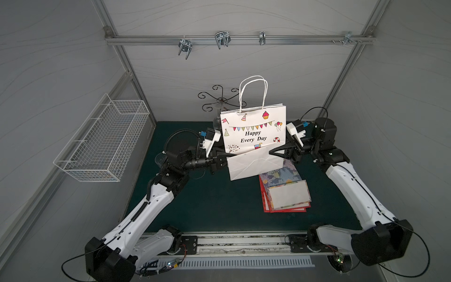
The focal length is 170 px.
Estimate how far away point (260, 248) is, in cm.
74.2
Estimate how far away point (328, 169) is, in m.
0.53
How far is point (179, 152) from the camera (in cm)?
50.4
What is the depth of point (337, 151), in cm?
55.4
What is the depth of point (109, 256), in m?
0.37
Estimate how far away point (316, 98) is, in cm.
110.8
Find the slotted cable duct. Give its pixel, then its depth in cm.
(164, 263), 71.1 cm
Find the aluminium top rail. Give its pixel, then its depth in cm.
(226, 41), 74.3 cm
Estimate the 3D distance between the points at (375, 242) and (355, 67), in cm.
87.9
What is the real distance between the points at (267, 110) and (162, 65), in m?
0.71
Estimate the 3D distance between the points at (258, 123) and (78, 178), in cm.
63.9
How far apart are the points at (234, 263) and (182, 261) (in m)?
0.22
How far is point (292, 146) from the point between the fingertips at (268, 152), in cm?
8.3
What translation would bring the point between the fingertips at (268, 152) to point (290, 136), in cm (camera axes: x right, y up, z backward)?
8.0, 5.5, -0.7
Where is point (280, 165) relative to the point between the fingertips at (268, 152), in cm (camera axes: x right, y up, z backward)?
5.8, -5.7, -5.9
